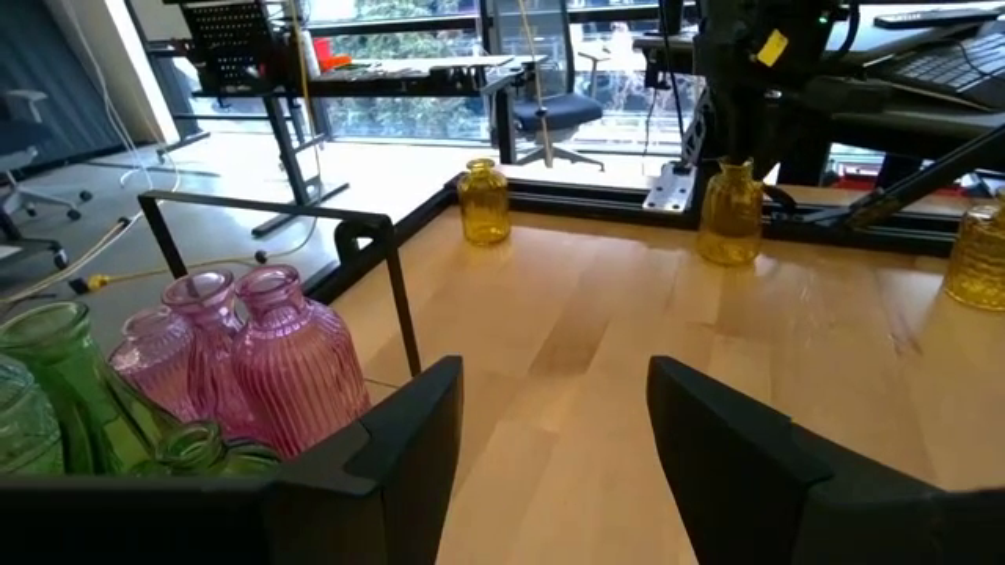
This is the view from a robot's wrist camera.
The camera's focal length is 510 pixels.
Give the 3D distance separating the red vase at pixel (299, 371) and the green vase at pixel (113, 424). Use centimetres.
Measured point to point, the red vase at pixel (299, 371) and the green vase at pixel (113, 424) are 9 cm apart.

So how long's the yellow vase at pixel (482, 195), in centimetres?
The maximum extent of the yellow vase at pixel (482, 195) is roughly 10 cm.

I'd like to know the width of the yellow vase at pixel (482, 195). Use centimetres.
A gripper closing on the yellow vase at pixel (482, 195) needs an opening of about 6 cm.

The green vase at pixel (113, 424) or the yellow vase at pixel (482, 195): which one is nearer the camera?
The nearer to the camera, of the green vase at pixel (113, 424) and the yellow vase at pixel (482, 195), is the green vase.

